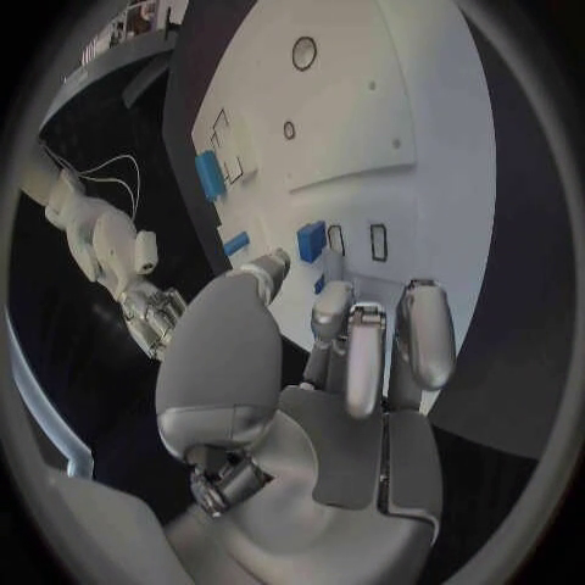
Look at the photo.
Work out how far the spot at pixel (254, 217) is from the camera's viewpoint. 21.9 cm
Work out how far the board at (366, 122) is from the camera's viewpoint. 7.5 cm
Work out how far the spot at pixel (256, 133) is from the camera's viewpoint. 14.0 cm
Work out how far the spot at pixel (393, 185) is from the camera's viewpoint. 8.8 cm
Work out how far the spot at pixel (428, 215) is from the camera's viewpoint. 8.0 cm
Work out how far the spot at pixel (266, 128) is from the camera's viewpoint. 12.8 cm
